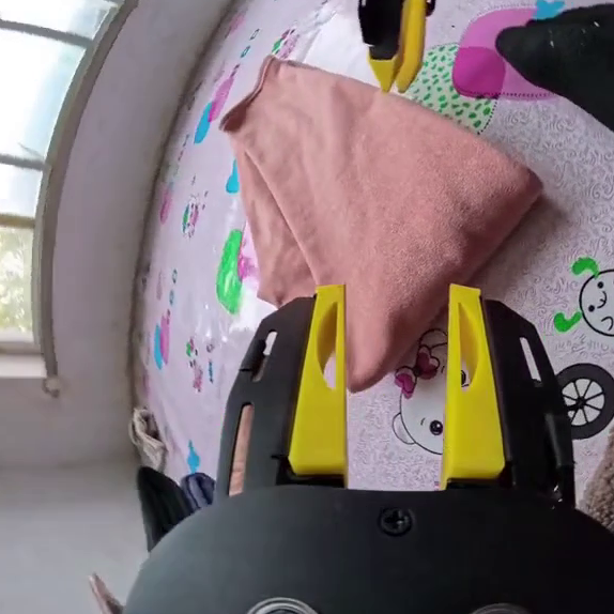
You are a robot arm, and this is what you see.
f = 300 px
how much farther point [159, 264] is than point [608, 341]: 105.1 cm
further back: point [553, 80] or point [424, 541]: point [553, 80]
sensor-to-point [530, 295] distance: 21.3 cm
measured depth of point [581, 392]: 17.5 cm
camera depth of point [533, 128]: 20.0 cm
